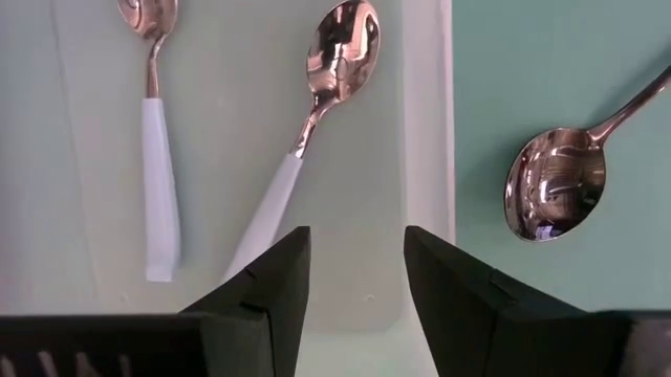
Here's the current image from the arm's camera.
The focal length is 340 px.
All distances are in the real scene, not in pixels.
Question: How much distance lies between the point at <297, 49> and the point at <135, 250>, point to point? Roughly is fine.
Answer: I'd say 0.13 metres.

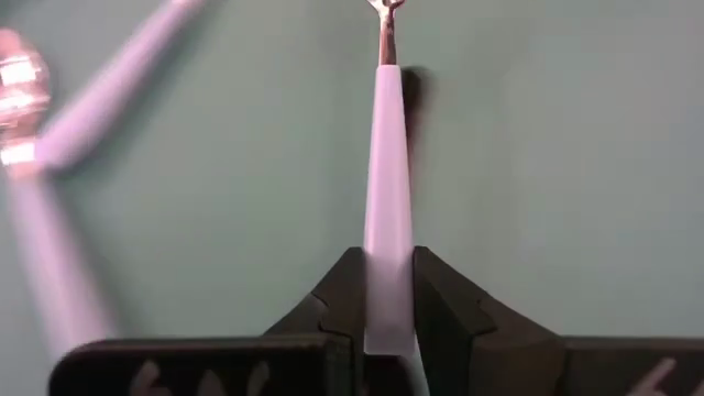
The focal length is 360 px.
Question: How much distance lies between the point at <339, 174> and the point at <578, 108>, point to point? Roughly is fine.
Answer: I'd say 0.12 metres.

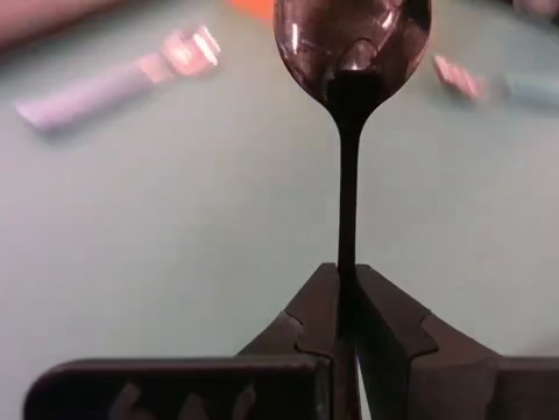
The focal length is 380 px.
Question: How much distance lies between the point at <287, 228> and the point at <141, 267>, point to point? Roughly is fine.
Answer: I'd say 0.08 metres.

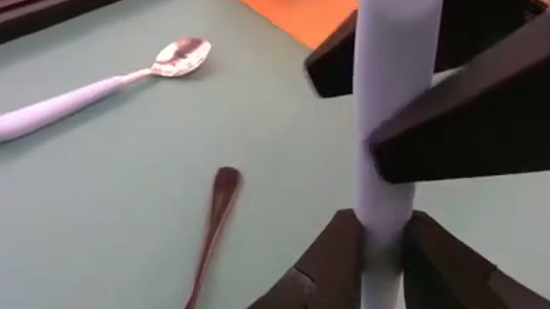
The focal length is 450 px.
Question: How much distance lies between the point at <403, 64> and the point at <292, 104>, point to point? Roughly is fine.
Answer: I'd say 0.27 metres.

